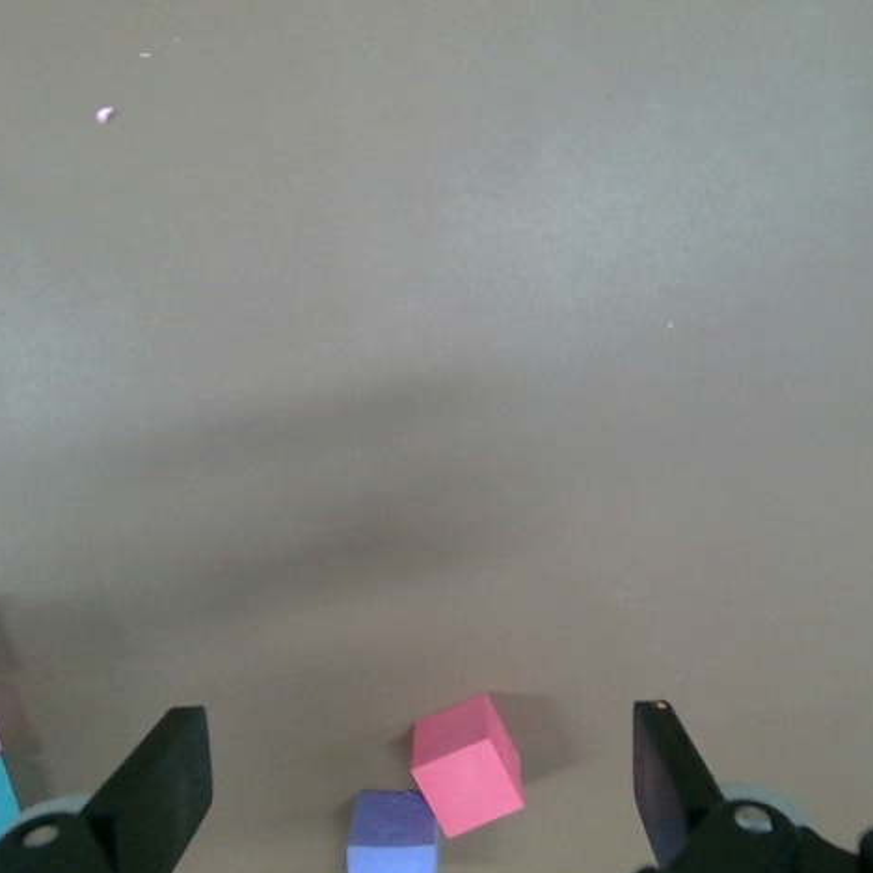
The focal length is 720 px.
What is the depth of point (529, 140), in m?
0.46
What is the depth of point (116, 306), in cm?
48.9
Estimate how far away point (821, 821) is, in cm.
55.3
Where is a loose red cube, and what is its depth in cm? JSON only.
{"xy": [468, 762], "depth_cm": 48.6}
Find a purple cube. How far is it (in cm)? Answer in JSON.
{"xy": [395, 842], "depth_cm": 50.6}
